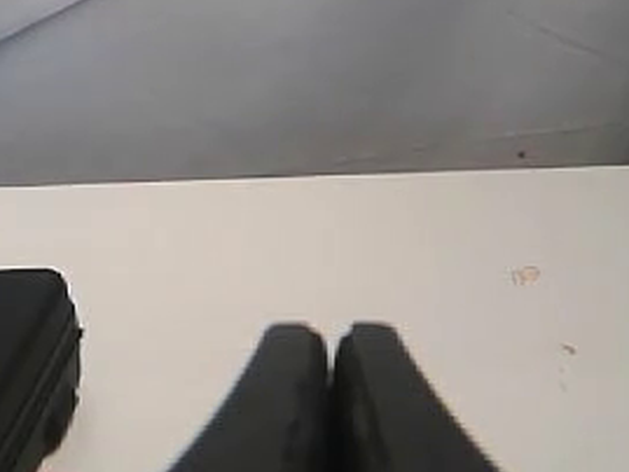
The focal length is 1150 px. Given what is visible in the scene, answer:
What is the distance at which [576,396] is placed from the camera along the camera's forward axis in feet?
1.635

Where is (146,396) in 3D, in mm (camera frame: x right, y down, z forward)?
(-75, 71, 521)

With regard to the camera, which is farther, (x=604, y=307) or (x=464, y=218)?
(x=464, y=218)

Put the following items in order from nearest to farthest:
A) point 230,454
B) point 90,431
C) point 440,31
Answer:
point 230,454
point 90,431
point 440,31

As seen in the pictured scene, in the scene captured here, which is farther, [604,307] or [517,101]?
[517,101]

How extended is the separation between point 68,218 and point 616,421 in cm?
34.3

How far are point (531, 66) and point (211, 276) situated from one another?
42.2cm

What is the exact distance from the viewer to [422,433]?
0.305ft

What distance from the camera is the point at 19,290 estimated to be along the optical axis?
0.504 m

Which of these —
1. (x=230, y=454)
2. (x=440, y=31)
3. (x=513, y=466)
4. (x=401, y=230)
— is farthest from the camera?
(x=440, y=31)

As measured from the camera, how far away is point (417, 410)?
0.319 feet

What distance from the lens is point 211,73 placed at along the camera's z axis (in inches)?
36.96

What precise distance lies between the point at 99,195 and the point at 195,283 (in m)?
0.134

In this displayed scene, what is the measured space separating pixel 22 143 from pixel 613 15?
50.0cm

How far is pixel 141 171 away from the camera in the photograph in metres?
0.988

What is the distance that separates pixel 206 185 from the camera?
70.4 centimetres

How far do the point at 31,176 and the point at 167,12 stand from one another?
0.648 feet

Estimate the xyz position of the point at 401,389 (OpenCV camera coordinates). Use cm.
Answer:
(0.8, 1.3, 10.2)

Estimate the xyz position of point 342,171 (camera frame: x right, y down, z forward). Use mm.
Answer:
(24, -55, 978)

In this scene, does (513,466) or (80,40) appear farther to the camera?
(80,40)

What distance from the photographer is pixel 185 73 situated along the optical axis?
0.940 meters

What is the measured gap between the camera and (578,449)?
46.9cm

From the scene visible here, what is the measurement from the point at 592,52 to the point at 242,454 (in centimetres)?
87.2
